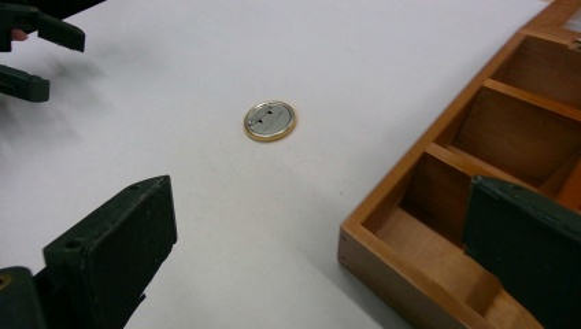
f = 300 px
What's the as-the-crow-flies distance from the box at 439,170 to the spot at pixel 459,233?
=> They're about 4.6 cm apart.
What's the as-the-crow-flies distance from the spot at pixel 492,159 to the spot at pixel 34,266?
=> They're about 31.3 cm apart.
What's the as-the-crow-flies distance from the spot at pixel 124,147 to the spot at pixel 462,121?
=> They're about 26.0 cm apart.
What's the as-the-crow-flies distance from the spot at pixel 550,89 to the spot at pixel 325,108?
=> They're about 15.7 cm apart.
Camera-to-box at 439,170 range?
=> It's roughly 15.1 cm from the lens.
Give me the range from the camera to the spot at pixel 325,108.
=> I'd estimate 25.0 cm.
